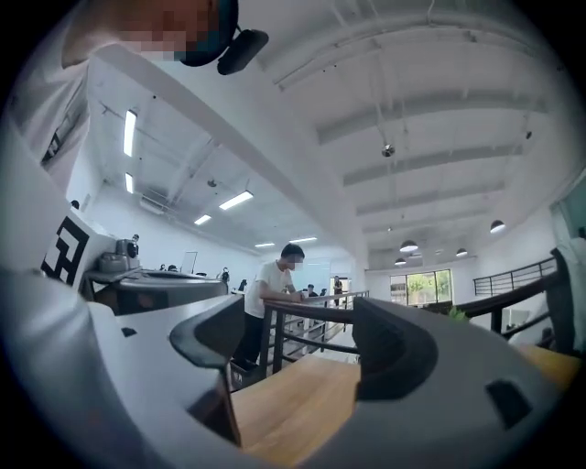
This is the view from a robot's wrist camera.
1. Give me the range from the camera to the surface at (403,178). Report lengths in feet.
Approximately 9.5 ft
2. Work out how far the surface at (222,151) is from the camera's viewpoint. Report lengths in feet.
Approximately 8.6 ft
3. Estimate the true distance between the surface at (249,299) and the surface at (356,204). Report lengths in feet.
Approximately 13.6 ft
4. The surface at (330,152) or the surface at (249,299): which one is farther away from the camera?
The surface at (330,152)
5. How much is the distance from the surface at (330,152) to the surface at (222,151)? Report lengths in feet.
Approximately 7.7 ft
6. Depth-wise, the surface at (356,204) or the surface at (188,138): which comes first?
The surface at (188,138)
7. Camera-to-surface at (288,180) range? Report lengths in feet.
Approximately 4.5 ft
